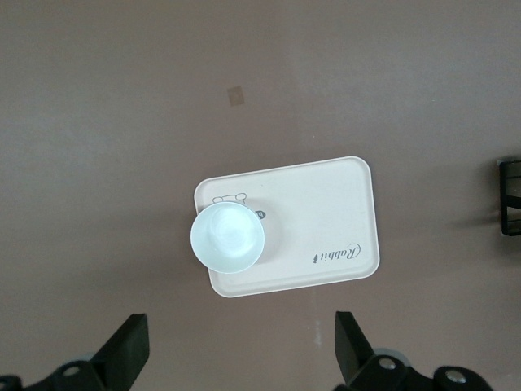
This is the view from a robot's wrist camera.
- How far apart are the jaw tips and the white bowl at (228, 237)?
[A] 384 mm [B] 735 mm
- [A] 384 mm
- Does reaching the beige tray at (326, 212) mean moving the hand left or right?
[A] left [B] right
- [B] right
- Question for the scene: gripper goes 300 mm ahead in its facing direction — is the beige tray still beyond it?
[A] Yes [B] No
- [A] Yes
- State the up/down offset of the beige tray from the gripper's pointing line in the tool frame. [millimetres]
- 5 mm up
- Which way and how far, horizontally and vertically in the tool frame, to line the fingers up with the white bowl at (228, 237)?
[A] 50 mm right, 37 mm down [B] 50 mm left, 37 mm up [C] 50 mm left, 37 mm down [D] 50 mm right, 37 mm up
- [C] 50 mm left, 37 mm down
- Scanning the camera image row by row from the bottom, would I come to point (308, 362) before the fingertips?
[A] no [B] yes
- [B] yes
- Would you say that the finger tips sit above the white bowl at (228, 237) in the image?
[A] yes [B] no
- [B] no
